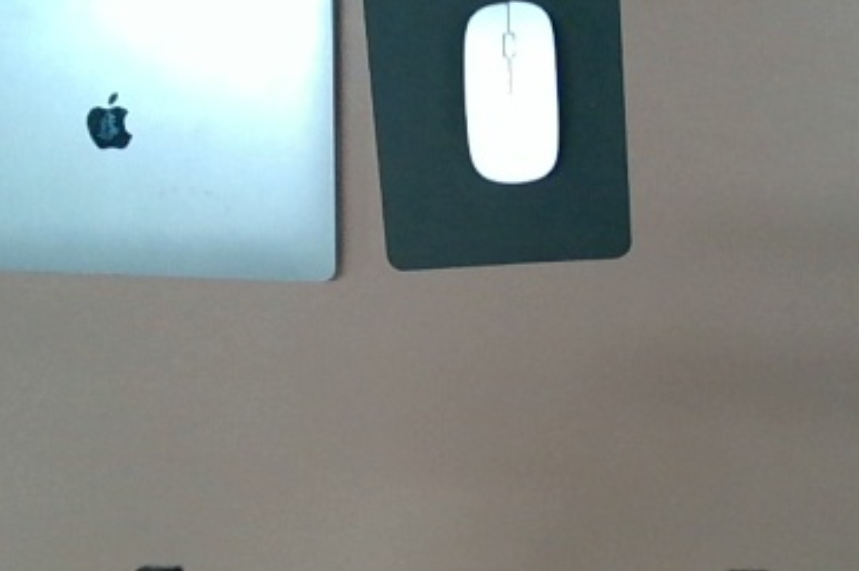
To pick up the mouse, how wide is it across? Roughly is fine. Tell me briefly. About 57 mm.
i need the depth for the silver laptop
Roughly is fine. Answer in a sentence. The camera is 604 mm from the silver laptop.
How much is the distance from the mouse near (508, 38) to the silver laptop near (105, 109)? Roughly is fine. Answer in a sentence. It comes to 272 mm.
